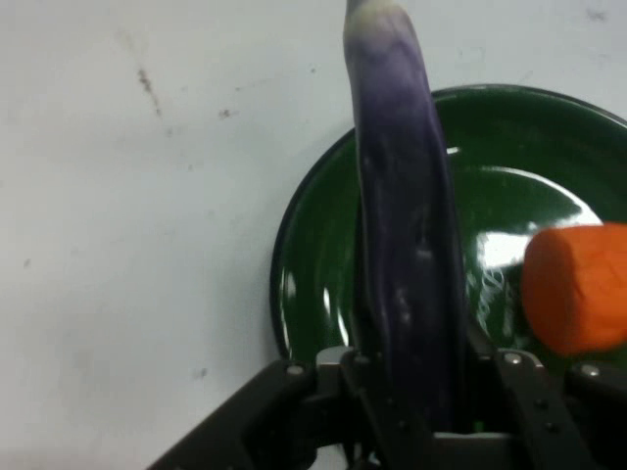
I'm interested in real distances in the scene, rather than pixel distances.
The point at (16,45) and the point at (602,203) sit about 38.6 centimeters from each other.
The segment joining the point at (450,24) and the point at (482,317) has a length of 19.2 centimeters.
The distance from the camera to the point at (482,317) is 31.2 centimeters.
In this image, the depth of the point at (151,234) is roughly 34.8 centimeters.
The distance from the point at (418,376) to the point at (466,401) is 1.3 centimeters.
